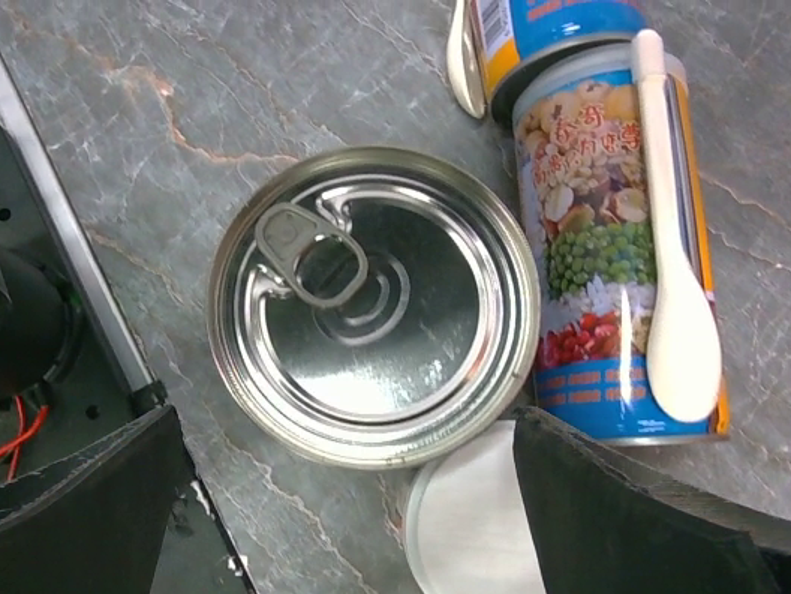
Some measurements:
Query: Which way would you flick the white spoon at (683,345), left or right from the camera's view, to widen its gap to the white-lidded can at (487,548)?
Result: Right
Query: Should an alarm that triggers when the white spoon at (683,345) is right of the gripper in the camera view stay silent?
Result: No
